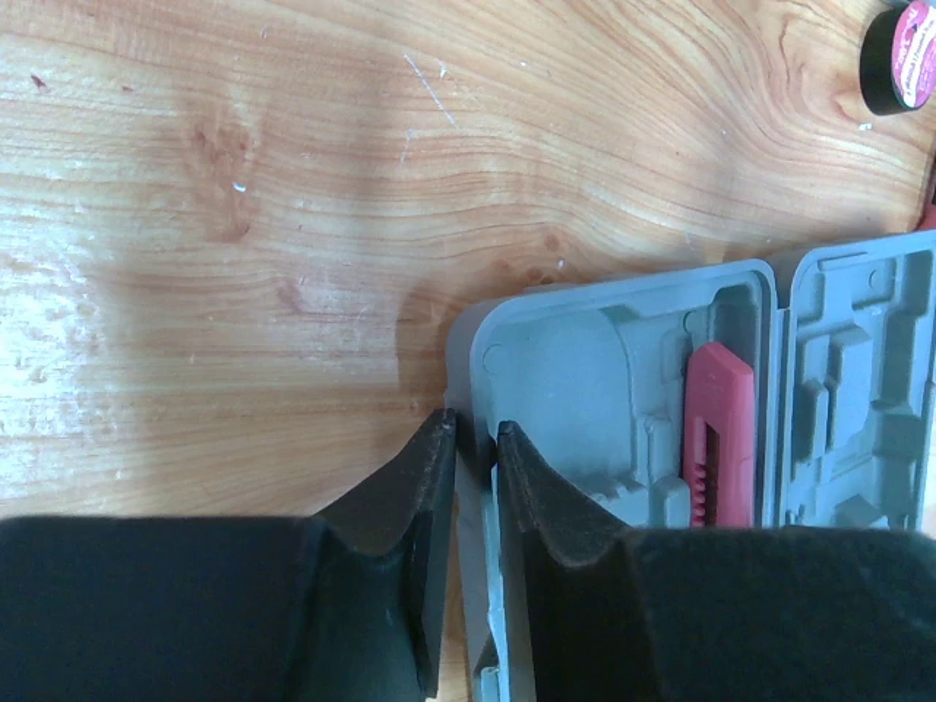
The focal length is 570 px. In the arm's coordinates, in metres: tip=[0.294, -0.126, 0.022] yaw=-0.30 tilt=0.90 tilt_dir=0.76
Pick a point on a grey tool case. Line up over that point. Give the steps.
Grey tool case: at (579, 364)
Spot straight below the gripper: (474, 427)
Gap right in the picture: about 0.043 m
Gap up in the picture: about 0.012 m
Picture right, in the arm's axes = (cos(yaw), sin(yaw)) = (cos(-0.30), sin(-0.30)) = (0.955, -0.296)
Picture up, in the arm's axes = (-sin(yaw), cos(yaw)) = (0.296, 0.955)
Move = gap right * picture right + gap up * picture up = 0.043 * (0.955, -0.296) + 0.012 * (0.296, 0.955) = (0.045, -0.001) m
New position = tip + move = (0.294, -0.126) + (0.045, -0.001) = (0.339, -0.127) m
Distance to move = sqrt(0.045^2 + (-0.001)^2) = 0.045 m
Lined up already (within 0.02 m)? 0.045 >= 0.02, so no
